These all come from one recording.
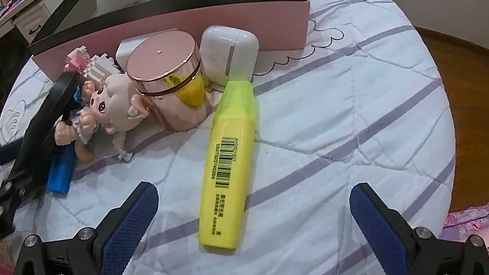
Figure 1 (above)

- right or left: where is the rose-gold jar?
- Left
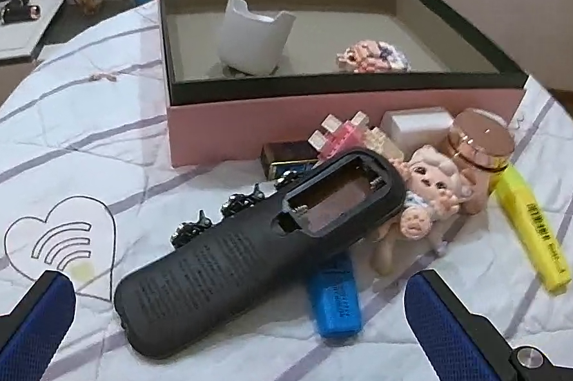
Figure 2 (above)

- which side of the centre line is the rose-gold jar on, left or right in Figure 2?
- Right
